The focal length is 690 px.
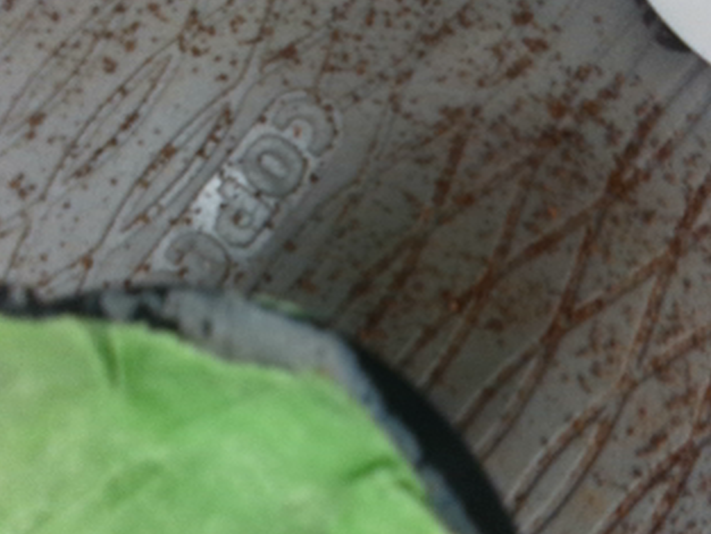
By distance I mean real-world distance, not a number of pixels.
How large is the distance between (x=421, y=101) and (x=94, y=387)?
56 millimetres

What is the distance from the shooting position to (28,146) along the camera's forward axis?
9.0 cm

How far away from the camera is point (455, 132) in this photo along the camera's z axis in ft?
0.285

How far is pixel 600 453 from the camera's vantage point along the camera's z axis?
81mm

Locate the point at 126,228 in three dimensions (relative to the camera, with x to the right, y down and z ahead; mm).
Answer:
(-29, -5, 88)

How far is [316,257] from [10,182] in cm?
4.0

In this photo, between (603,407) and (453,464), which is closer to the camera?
(453,464)

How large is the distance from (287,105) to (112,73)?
0.023 metres

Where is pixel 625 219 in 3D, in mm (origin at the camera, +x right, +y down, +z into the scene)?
(33, -6, 84)

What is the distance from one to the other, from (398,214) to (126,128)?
0.120 feet

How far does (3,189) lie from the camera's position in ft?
0.295

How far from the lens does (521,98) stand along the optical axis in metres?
0.087

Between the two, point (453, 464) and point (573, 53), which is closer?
point (453, 464)

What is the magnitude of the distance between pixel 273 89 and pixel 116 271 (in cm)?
3.0

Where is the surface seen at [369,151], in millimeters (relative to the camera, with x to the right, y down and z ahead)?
(2, -15, 87)

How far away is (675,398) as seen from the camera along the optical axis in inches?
3.19

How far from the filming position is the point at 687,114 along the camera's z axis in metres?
0.085

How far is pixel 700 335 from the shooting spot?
8.2cm

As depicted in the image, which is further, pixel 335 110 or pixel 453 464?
pixel 335 110

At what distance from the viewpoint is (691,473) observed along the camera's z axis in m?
0.080

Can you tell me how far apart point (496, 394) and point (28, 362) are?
0.054 m
